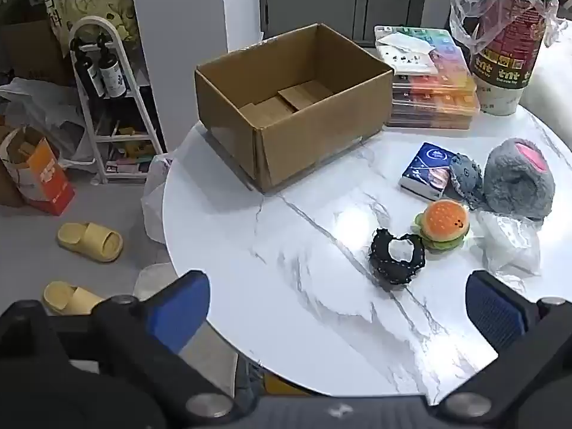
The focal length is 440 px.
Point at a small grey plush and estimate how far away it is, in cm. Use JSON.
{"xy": [517, 180], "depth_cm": 48.1}
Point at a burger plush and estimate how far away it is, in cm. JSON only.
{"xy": [444, 223], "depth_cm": 45.6}
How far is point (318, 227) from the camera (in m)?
0.486
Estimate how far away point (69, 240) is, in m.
1.197
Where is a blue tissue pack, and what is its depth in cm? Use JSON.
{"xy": [424, 177], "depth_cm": 51.8}
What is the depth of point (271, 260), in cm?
44.9
